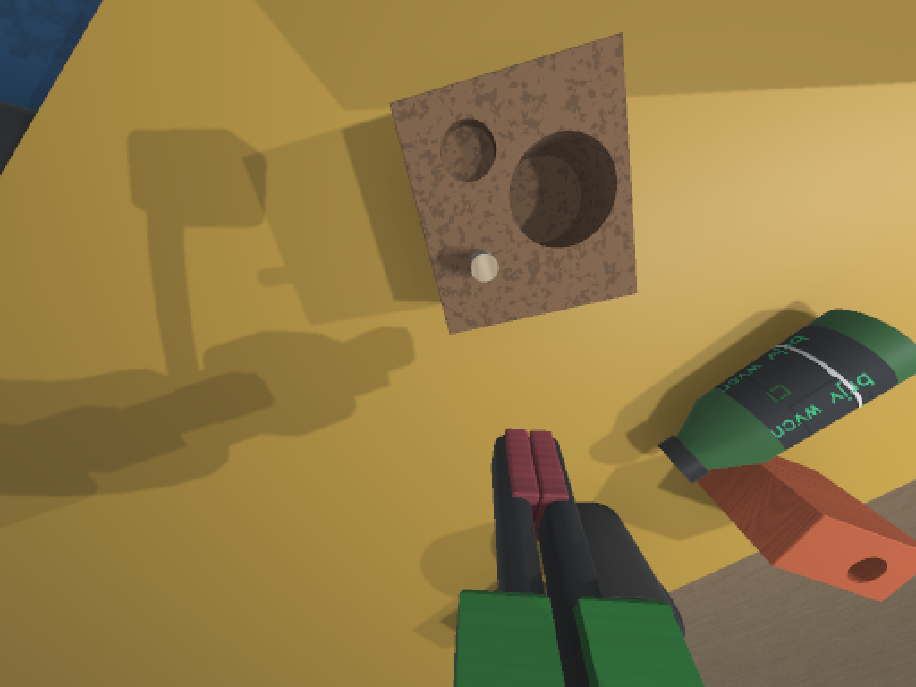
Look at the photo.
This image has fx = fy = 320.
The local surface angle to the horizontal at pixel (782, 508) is 90 degrees.
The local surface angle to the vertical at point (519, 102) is 90 degrees.
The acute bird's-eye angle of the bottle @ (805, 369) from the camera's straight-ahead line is 41 degrees.
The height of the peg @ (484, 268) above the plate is 1 in.
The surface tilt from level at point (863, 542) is 1 degree.
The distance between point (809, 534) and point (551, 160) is 10 in.
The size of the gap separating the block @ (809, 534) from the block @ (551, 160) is 7 in.
